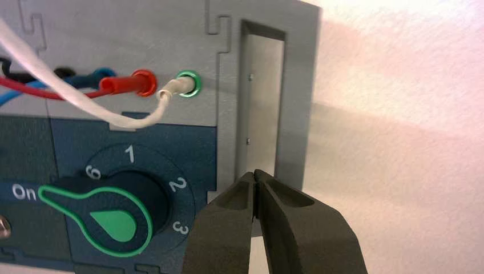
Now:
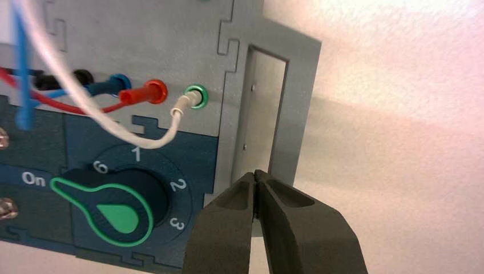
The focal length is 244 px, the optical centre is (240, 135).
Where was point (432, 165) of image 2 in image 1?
[433, 172]
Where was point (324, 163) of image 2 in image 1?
[326, 171]
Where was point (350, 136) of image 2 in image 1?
[352, 143]
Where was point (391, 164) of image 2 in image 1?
[393, 171]
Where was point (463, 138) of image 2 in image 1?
[464, 145]
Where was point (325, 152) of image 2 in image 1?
[327, 159]
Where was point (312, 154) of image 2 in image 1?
[314, 162]
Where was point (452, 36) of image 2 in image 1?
[452, 44]
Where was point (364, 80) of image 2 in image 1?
[366, 87]
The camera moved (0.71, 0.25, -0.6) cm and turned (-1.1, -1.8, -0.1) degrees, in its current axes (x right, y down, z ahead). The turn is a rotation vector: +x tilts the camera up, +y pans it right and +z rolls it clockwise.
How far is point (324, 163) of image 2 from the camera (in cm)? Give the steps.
Same point in image 1: (326, 171)
Lens distortion: small
With the camera's turn undone = (326, 171) rotated by (1.1, 1.8, 0.1) degrees = (334, 167)
Disparity in x = 334 - 324 = 10 px
Pixels from centre = 334 - 240 = 94 px
Depth = (focal length × move right - pixels from centre × move ahead) / disparity = (244 × 0.71 - 94 × (-0.6)) / 10 = (173.24 - (-56.4)) / 10 = 229.64 / 10 = 23.0 cm
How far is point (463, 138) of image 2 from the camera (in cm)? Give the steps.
Same point in image 1: (464, 145)
Lens distortion: small
With the camera's turn undone = (464, 145) rotated by (1.1, 1.8, 0.1) degrees = (478, 141)
Disparity in x = 478 - 463 = 15 px
Pixels from centre = 478 - 240 = 238 px
Depth = (focal length × move right - pixels from centre × move ahead) / disparity = (244 × 0.71 - 238 × (-0.6)) / 15 = (173.24 - (-142.8)) / 15 = 316.04 / 15 = 21.1 cm
